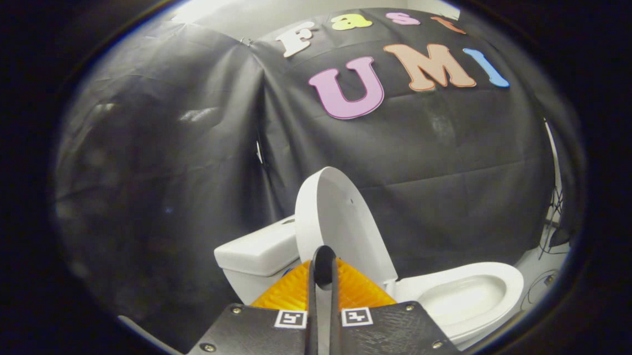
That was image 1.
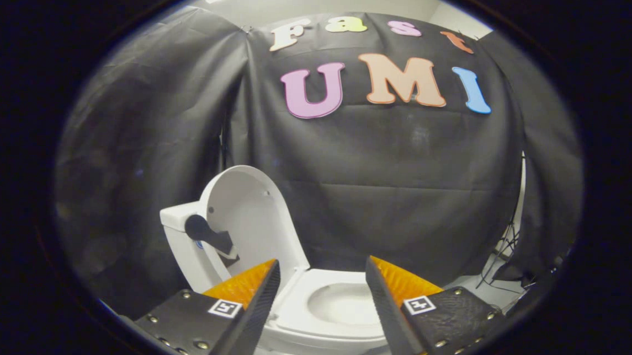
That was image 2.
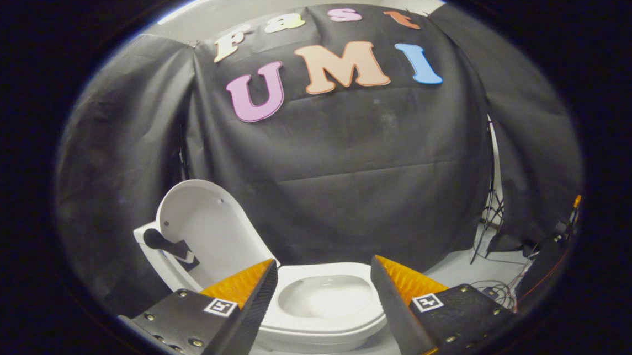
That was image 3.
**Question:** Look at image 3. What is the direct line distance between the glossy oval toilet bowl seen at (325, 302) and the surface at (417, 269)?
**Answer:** 0.614 m

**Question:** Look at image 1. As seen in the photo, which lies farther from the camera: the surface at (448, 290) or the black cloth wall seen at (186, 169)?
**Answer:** the black cloth wall seen at (186, 169)

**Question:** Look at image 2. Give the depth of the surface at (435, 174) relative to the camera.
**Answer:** 0.619 m

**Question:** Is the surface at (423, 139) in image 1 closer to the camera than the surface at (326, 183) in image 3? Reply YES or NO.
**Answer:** YES

